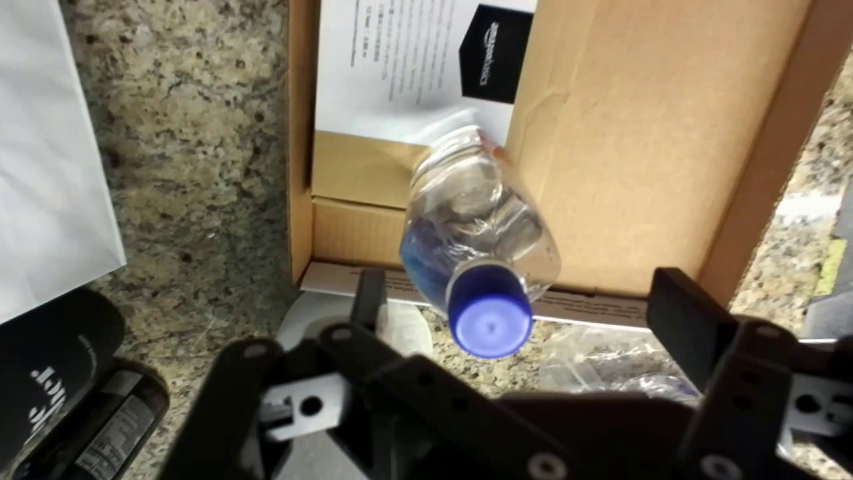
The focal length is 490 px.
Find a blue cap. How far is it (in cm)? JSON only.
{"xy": [490, 327], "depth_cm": 17.1}
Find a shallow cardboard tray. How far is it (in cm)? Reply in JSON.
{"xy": [769, 165], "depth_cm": 33.4}
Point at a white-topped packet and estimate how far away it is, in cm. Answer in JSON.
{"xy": [406, 73], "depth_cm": 30.8}
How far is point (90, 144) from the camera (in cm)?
30.1
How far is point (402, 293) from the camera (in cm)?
37.2
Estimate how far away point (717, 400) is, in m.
0.09
